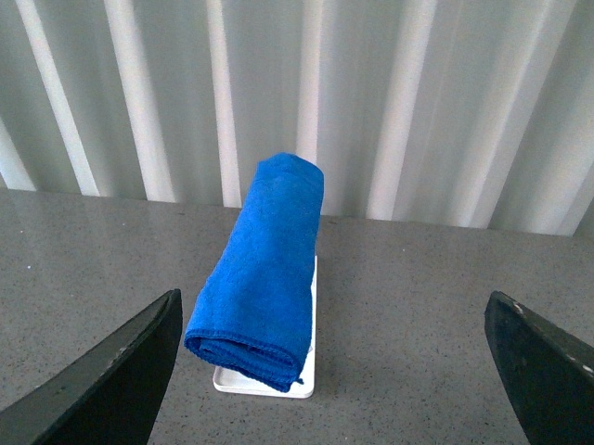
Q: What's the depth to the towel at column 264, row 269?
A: 31.6cm
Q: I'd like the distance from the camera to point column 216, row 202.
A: 74.5cm
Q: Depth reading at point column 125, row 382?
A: 7.3cm
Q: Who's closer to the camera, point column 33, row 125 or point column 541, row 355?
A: point column 541, row 355
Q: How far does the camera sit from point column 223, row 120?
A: 62.9cm
